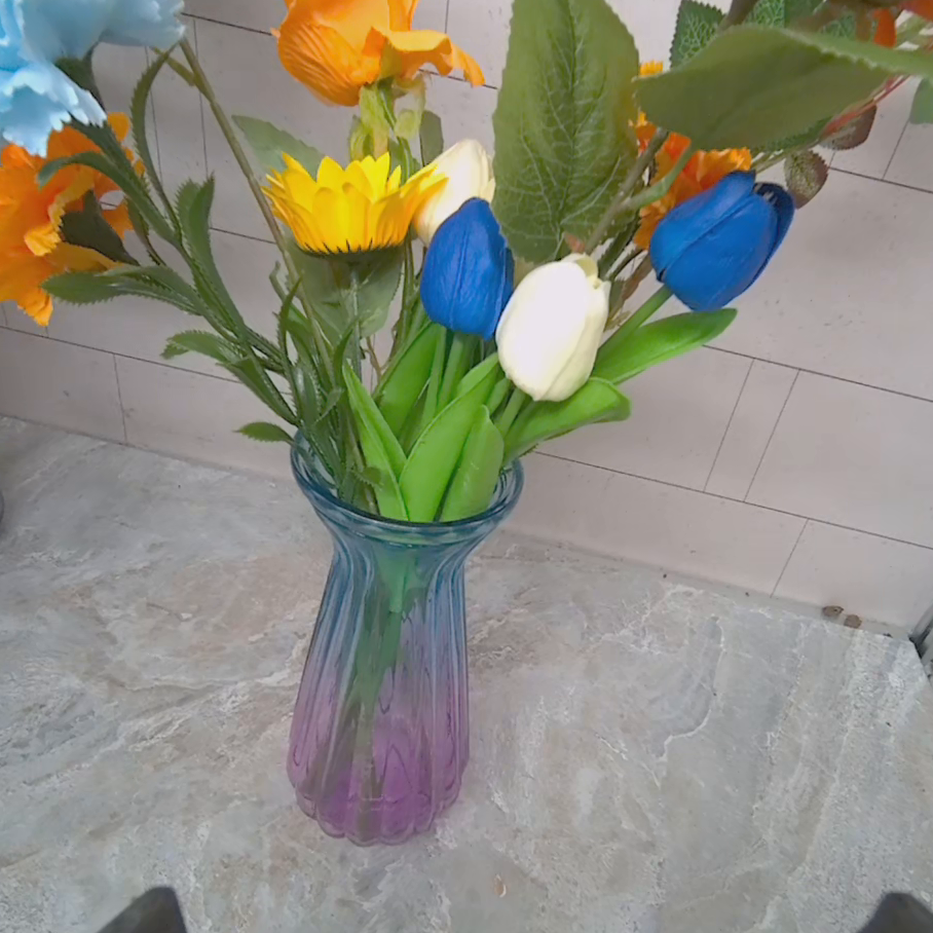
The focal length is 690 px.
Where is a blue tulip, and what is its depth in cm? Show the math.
Location: (712, 248)
Endpoints: (688, 201), (761, 274)
Apparent span = √((761 − 688)² + (274 − 201)²) = 103 px
Physical span ≈ 3.1 cm
Distance from the camera = focal length × physical span ÷ apparent span = 690 × 3.1 ÷ 103 = 20.8 cm
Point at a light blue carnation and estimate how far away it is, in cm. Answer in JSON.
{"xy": [21, 4], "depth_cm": 16.1}
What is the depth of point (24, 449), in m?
0.608
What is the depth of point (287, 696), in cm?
46.3
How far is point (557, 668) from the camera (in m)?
0.523
